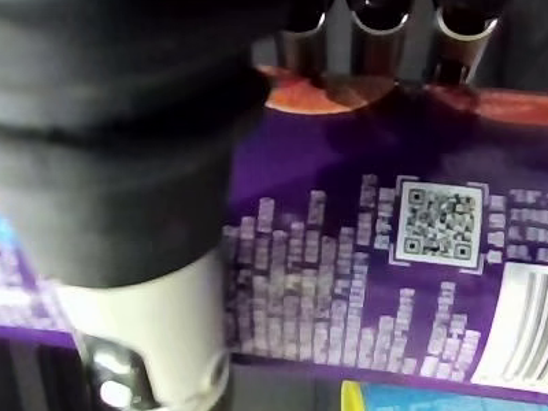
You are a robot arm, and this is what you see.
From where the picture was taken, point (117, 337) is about 2.7 inches away.
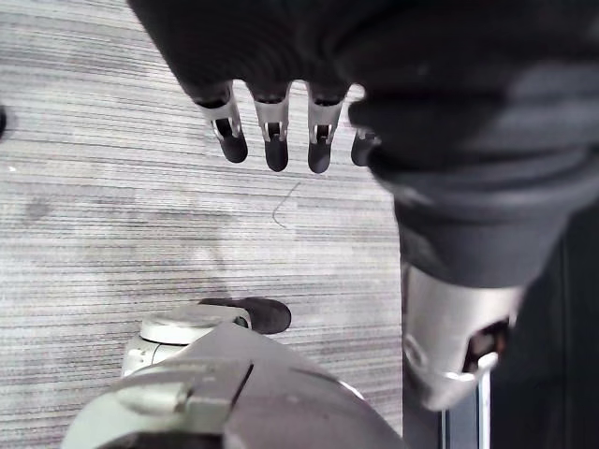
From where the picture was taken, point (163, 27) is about 2.8 inches away.
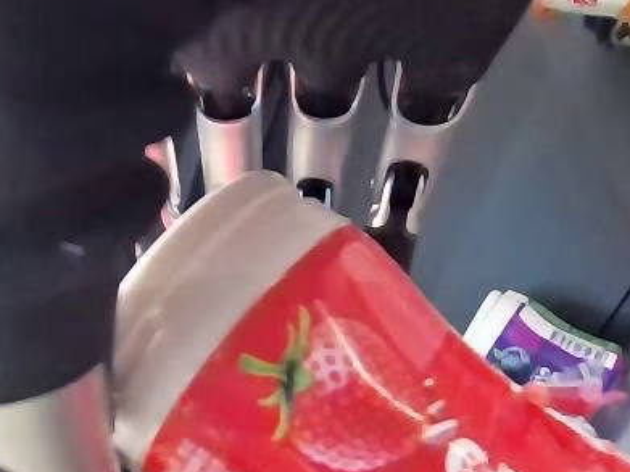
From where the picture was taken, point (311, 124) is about 5.1 inches away.
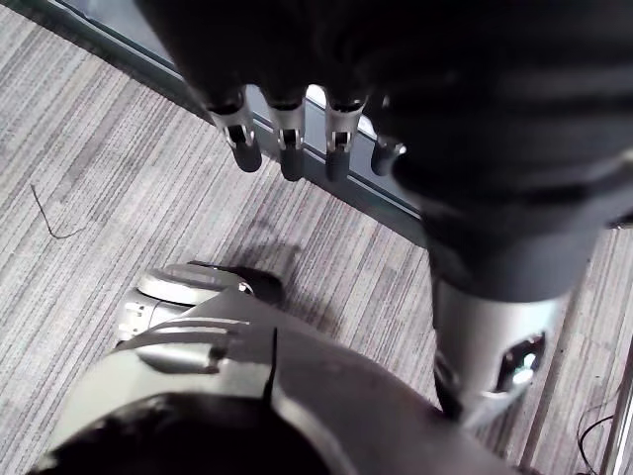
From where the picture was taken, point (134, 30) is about 17.4 inches away.
